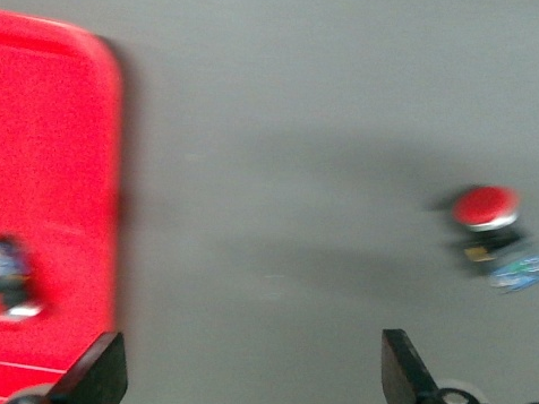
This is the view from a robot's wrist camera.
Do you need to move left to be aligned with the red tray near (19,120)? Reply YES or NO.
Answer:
YES.
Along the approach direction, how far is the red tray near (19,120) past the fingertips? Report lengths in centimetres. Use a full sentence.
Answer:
Looking down the gripper's axis, the fingertips are behind the red tray near (19,120) by 17.0 cm.
